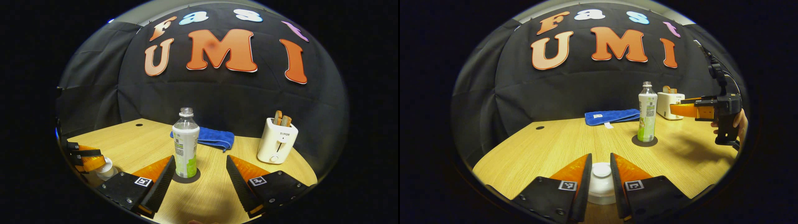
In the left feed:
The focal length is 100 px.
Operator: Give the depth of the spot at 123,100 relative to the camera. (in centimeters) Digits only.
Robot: 65.4
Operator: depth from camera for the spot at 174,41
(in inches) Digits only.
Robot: 17.0
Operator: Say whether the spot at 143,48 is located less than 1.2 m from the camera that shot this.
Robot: Yes.
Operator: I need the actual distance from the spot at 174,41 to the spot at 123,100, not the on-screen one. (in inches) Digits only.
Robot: 25.7
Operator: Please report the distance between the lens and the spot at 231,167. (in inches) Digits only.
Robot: 4.4
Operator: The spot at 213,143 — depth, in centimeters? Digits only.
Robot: 39.2
